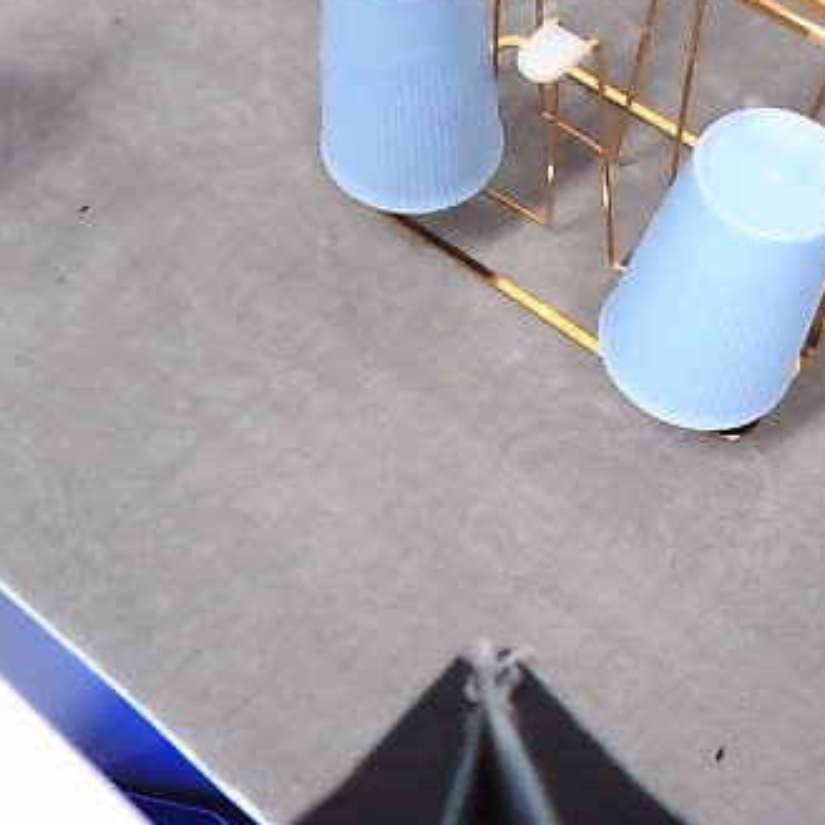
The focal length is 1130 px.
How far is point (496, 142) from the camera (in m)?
0.484
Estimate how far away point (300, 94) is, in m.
0.579
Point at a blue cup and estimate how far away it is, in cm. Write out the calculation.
Location: (408, 76)
Edge pixels: (323, 51), (489, 51)
Size in the image = 489 − 323 = 166 px
True size ≈ 6.3 cm
Distance from the camera = focal length × true size / size in the image = 1130 × 6.3 / 166 = 42.9 cm
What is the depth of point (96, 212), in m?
0.549
